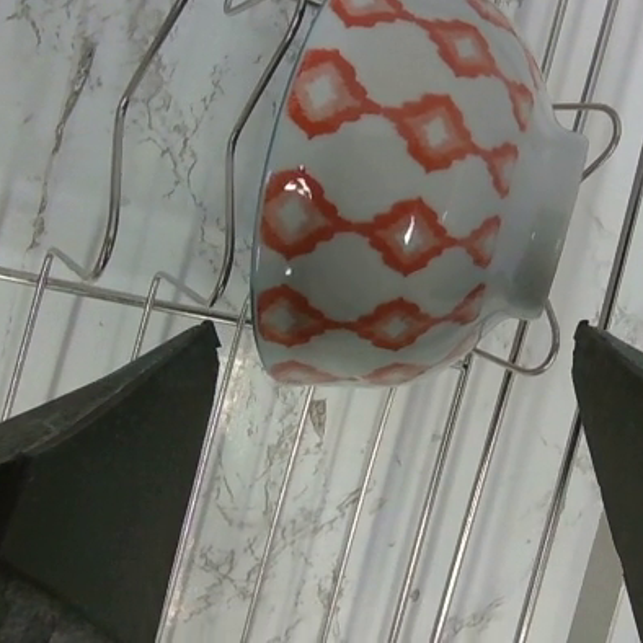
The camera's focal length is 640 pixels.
**Question:** What about the dish rack near (x=61, y=274), within 6.6 cm of the jaw tips?
**Answer:** No

